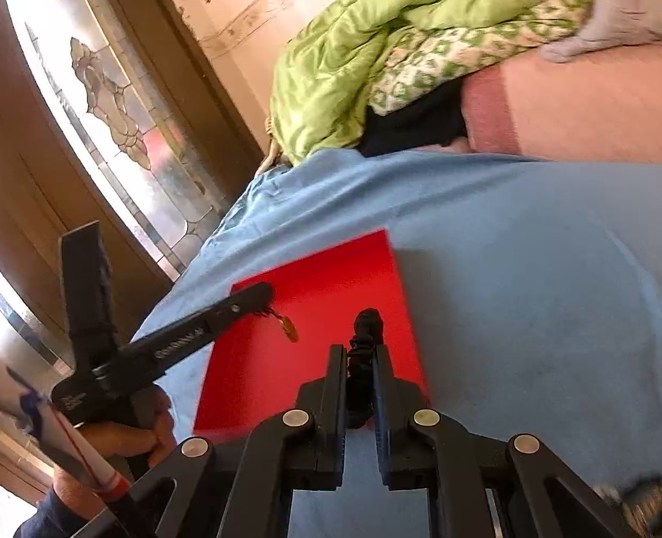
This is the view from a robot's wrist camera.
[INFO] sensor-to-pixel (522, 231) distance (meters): 0.337
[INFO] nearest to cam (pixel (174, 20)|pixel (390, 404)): pixel (390, 404)
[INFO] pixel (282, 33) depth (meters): 0.865
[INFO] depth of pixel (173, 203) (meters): 1.009
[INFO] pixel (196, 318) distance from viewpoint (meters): 0.170
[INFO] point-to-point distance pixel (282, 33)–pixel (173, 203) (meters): 0.682
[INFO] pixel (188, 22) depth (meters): 0.880
